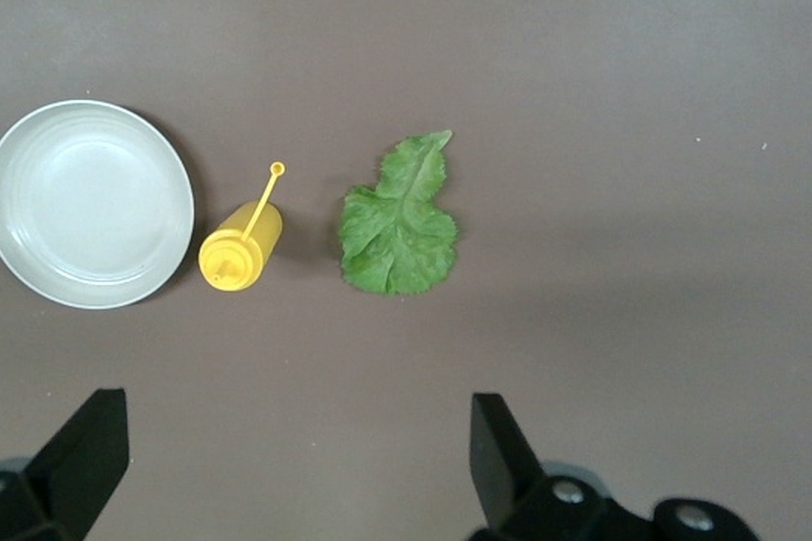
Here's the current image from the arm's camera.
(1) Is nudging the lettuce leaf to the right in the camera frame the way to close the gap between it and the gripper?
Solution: no
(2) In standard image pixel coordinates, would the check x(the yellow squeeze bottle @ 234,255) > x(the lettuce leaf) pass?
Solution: no
